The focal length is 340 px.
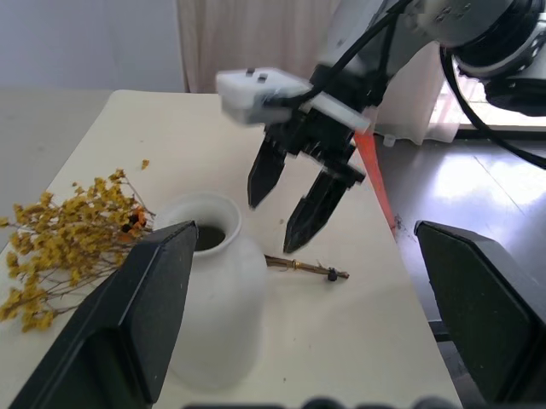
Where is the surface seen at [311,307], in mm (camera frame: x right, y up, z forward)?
(33, -88, 294)

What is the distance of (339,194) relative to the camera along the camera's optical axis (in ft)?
0.798

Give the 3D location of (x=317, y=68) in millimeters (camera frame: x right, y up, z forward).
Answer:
(31, 99, 240)

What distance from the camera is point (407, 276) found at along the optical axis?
0.324 meters

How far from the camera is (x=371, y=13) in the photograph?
0.219m

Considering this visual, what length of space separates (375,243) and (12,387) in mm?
329

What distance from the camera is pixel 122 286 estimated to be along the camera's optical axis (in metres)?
0.066

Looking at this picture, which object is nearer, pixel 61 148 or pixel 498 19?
pixel 498 19

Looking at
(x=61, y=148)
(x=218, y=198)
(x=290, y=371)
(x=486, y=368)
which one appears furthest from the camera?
(x=61, y=148)

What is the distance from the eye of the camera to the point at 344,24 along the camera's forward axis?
0.227m

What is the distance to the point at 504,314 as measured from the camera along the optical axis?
6.6 centimetres

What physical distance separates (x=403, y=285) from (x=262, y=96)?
225 millimetres

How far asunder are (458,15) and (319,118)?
107 mm

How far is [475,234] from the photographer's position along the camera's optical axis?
0.085 metres

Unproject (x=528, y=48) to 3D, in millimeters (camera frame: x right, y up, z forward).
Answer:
(171, 107, 223)

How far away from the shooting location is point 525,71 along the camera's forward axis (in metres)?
0.235

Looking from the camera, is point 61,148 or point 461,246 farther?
point 61,148

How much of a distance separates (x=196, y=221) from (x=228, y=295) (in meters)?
0.047

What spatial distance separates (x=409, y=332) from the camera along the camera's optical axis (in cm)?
28.2

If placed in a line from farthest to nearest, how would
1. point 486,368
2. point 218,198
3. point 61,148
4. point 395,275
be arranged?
1. point 61,148
2. point 395,275
3. point 218,198
4. point 486,368

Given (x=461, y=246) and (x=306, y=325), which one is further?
(x=306, y=325)

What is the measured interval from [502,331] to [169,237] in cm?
7.6

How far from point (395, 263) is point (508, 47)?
20.3 centimetres
